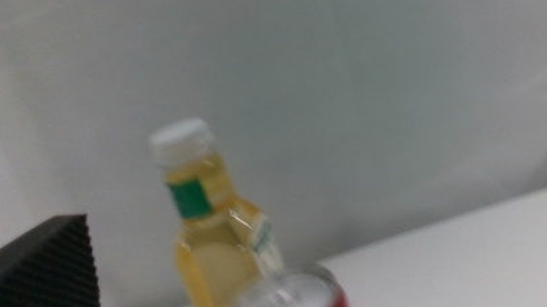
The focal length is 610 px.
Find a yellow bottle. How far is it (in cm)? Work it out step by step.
Pixel: (228, 253)
Opposite edges: (178, 236), (254, 205)
Apparent span = √((254 − 178)² + (236 − 205)²) = 82 px
Actual span ≈ 5.6 cm
Depth = focal length × actual span ÷ apparent span = 610 × 5.6 ÷ 82 = 41.7 cm
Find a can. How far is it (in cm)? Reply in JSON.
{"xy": [294, 300], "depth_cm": 27.4}
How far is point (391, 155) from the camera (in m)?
0.628
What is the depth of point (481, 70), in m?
0.625
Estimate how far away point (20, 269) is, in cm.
9.4
